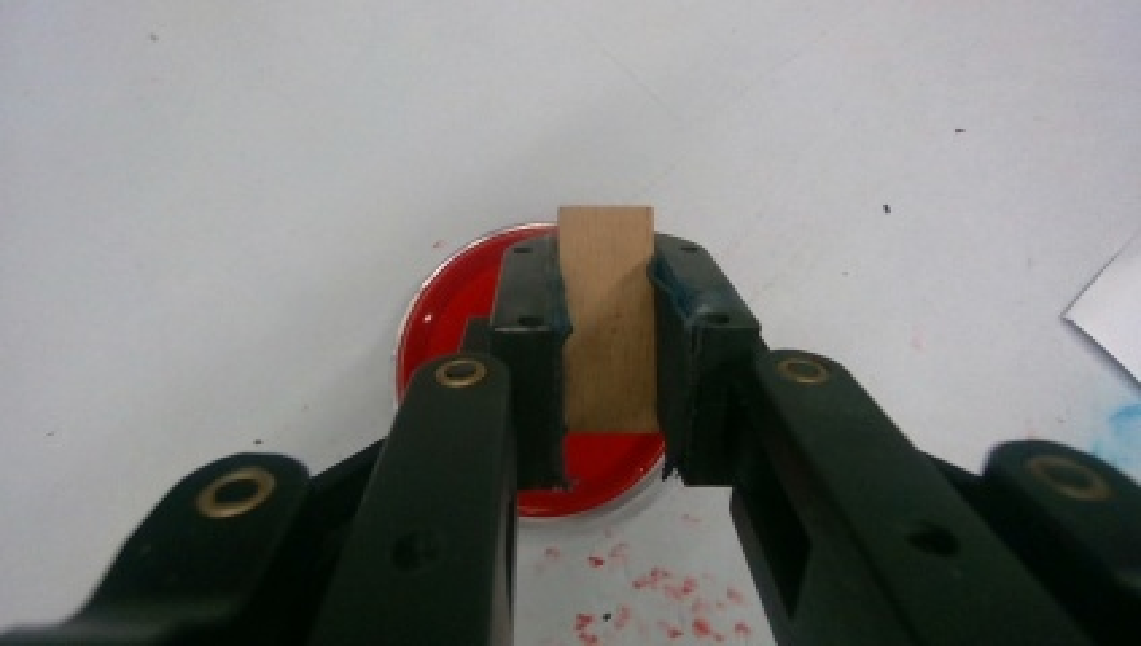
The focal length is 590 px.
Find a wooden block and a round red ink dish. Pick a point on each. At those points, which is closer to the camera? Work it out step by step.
Wooden block: pixel (604, 232), depth ≈ 10.2 cm
Round red ink dish: pixel (612, 458), depth ≈ 14.7 cm
Compare the depths: 10.2 < 14.7
Answer: wooden block
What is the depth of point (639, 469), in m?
0.147
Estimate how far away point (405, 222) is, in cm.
17.8
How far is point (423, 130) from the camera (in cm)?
18.4
